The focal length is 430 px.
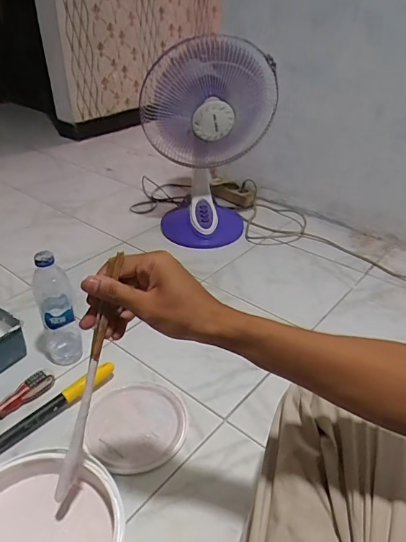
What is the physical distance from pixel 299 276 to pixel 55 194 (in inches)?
38.80

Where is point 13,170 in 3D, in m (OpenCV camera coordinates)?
(-0.776, -0.412, 1.744)

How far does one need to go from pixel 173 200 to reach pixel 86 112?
98.3 centimetres

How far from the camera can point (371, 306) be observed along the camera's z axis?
38.99 inches

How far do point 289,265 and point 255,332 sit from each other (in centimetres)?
78.5

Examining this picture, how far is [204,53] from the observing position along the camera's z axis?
1.009 m

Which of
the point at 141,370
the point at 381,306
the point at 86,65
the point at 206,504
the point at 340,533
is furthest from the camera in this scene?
the point at 86,65

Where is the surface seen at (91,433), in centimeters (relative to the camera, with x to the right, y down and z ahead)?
(-18.5, 26.8, 69.4)

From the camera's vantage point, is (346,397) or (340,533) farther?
(340,533)

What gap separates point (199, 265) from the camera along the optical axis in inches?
46.85

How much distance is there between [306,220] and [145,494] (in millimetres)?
970

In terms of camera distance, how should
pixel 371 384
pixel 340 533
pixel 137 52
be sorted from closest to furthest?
pixel 371 384 → pixel 340 533 → pixel 137 52

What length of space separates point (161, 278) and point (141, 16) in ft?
7.381

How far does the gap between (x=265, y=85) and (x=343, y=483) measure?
0.959m

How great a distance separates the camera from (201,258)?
3.948ft

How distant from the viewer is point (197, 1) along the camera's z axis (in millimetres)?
2494

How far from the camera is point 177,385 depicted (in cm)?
80.4

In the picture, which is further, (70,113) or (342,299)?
(70,113)

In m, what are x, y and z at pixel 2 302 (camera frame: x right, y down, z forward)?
(-0.482, 0.076, 1.017)

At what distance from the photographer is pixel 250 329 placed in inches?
15.45

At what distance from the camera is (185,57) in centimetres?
102.0

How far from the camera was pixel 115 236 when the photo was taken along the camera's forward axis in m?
1.320

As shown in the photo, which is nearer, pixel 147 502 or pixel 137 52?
pixel 147 502
